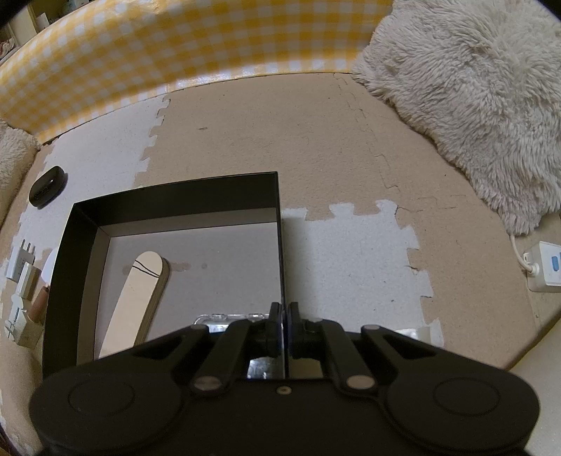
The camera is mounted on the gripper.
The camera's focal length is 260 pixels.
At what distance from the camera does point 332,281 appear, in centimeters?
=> 21.8 centimeters.
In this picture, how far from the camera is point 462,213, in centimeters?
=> 24.3 centimeters.
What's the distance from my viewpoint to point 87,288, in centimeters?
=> 19.9 centimeters.
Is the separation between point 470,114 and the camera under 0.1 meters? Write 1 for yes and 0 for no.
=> 0
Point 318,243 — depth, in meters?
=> 0.234 meters.
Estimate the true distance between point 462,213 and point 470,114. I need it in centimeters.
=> 11.2 centimeters.
